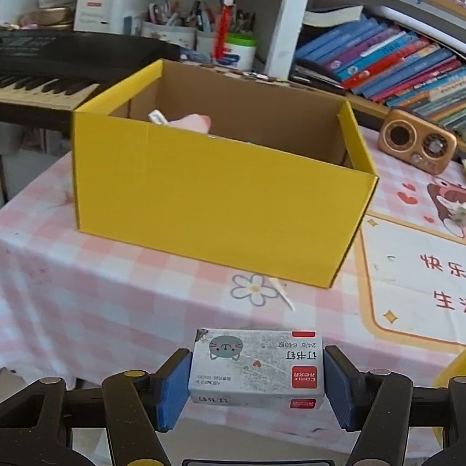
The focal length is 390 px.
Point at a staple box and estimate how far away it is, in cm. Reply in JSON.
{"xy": [237, 368], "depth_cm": 13.3}
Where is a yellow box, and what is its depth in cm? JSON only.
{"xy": [272, 195], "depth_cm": 28.5}
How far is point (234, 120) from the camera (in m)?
0.455
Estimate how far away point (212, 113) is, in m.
0.451
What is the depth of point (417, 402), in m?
0.091
